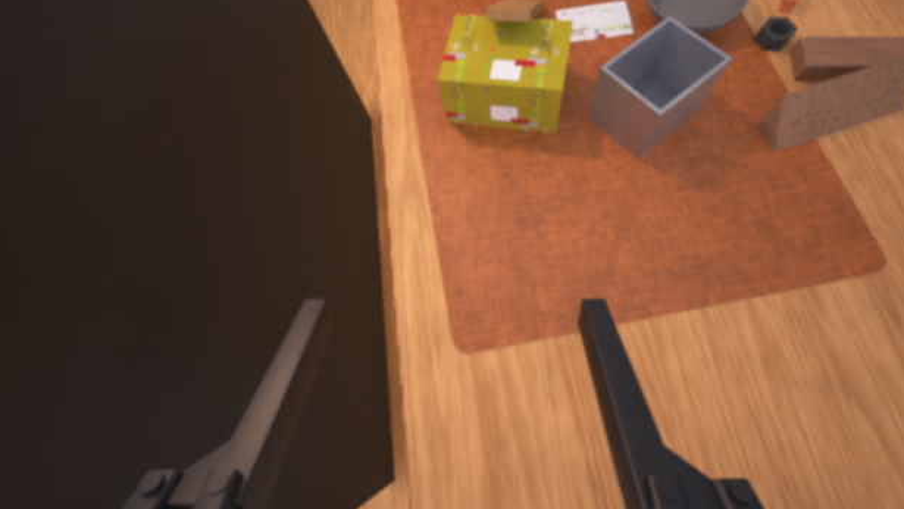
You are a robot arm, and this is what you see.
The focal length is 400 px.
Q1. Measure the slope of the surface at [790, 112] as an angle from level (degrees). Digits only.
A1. 54

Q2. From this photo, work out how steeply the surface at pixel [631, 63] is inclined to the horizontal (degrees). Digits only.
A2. 90

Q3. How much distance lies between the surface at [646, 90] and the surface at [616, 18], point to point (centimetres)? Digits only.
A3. 11.5

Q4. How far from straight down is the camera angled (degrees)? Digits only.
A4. 20

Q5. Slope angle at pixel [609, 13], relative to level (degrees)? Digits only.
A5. 0

